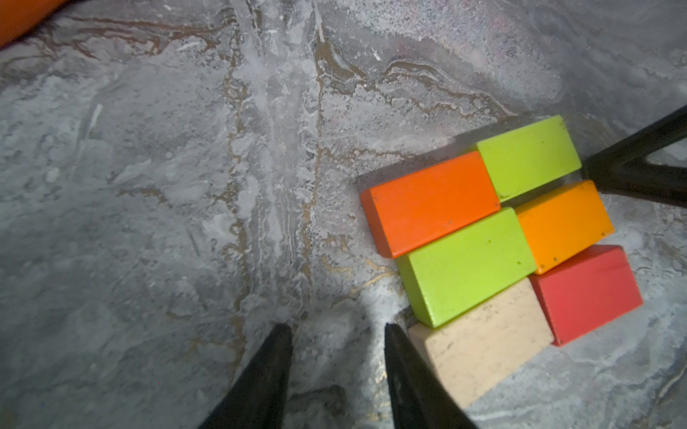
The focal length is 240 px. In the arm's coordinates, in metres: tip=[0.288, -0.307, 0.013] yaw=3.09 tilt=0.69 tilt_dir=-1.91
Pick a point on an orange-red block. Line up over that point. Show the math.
Orange-red block: at (430, 204)
Where the gripper would land: (337, 335)
Offset right in the picture ≈ 0.037 m
Offset up in the picture ≈ 0.051 m
Picture right, in the arm's axes = (cos(yaw), sin(yaw)) = (cos(3.09), sin(3.09)) = (-0.999, 0.052)
Picture up, in the arm's axes = (-sin(yaw), cos(yaw)) = (-0.052, -0.999)
Move = offset right × picture right + offset up × picture up = 0.037 × (-0.999, 0.052) + 0.051 × (-0.052, -0.999) = (-0.040, -0.049) m
Goal = tip + move = (0.288, -0.307) + (-0.040, -0.049) = (0.248, -0.356) m
Length of the move = √((-0.040)² + (-0.049)²) = 0.063 m
Lined up to begin with (within 0.02 m)? 0.063 ≥ 0.02, so no
